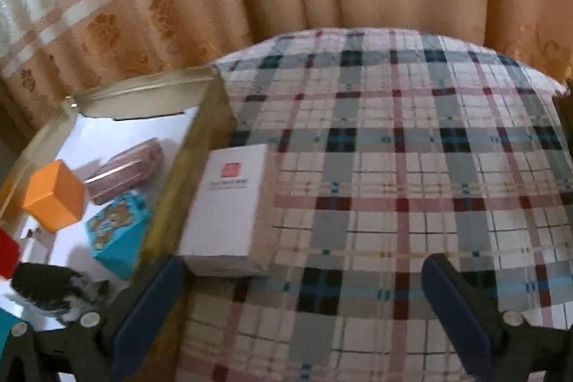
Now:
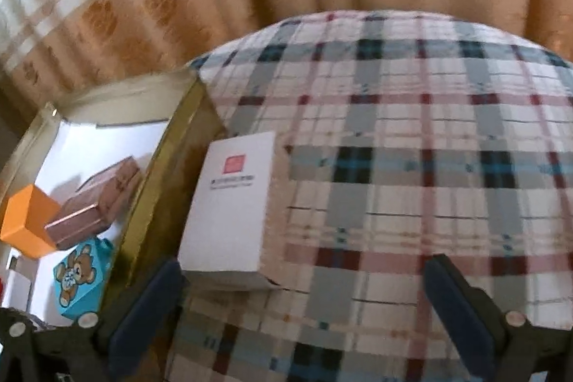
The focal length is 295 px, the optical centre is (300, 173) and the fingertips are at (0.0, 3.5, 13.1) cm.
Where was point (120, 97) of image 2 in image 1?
[140, 92]
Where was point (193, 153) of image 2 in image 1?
[215, 134]
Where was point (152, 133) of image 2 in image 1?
[170, 123]
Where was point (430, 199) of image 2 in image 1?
[401, 160]
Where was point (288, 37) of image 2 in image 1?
[284, 49]
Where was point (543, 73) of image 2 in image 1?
[495, 71]
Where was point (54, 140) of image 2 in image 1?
[70, 131]
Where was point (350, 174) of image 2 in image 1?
[339, 146]
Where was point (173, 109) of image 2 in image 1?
[191, 103]
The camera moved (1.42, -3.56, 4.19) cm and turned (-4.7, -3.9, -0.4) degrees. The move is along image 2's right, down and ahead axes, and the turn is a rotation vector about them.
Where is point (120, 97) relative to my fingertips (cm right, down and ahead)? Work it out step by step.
In image 1: (140, 92)
Lens distortion: too large to triangulate
Depth by eye ≈ 20.0 cm
Right of the camera ≈ -14.5 cm
Down from the camera ≈ -6.2 cm
Offset = (right, down, depth) - fingertips = (-14.5, -6.2, 20.0) - (0.0, 3.5, 13.1) = (-14.5, -9.7, 6.9) cm
Is that point where the fingertips would close? no
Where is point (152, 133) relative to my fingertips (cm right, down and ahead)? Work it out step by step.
In image 1: (170, 123)
Lens distortion: too large to triangulate
Depth by eye ≈ 20.7 cm
Right of the camera ≈ -11.6 cm
Down from the camera ≈ -3.1 cm
Offset = (right, down, depth) - fingertips = (-11.6, -3.1, 20.7) - (0.0, 3.5, 13.1) = (-11.6, -6.6, 7.6) cm
Is that point where the fingertips would close? no
